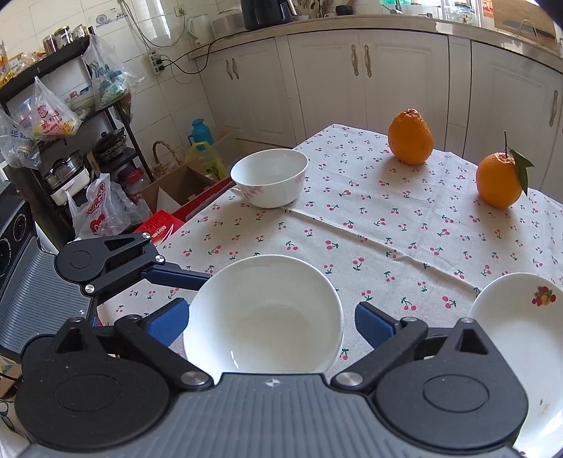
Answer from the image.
Query: what depth is the spot at pixel (302, 110) at
[centimeters] Round it. Reply in plain English.
Result: Estimated at 127 centimeters.
Query: Need depth of the spot at pixel (247, 99) from the camera. [centimeters] Round it. Reply in plain English.
Result: Roughly 148 centimeters from the viewpoint.
Query: Range to the spot at pixel (489, 233) (centimeters)? Round it. Reply in plain English.
Result: 26 centimeters from the camera.
Query: How far away does the spot at pixel (279, 291) sit from the point where this was shot (centimeters)? Round it. Reply in plain English.
Result: That's 18 centimeters.
Query: From this vantage point, how far off is the spot at pixel (383, 125) (centimeters)? Round it. Reply in plain English.
Result: Around 101 centimeters.
Query: distance from the spot at pixel (383, 125) to the spot at pixel (302, 110) (centimeters)? Round it. Reply in plain English.
Result: It comes to 46 centimeters.
